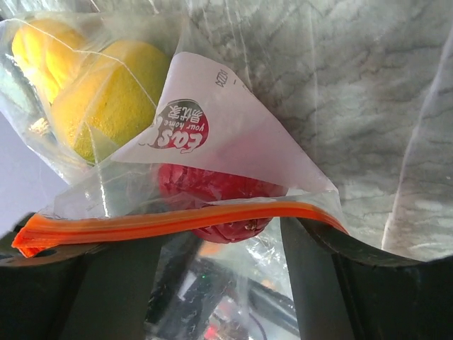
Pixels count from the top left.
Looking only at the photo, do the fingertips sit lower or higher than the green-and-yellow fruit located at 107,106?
The fingertips are lower in the photo.
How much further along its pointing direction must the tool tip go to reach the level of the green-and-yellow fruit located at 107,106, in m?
Approx. 0.031 m.
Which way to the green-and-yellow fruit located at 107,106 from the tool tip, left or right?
The green-and-yellow fruit located at 107,106? left.
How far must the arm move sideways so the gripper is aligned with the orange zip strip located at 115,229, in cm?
Looks like 3.4 cm to the left.
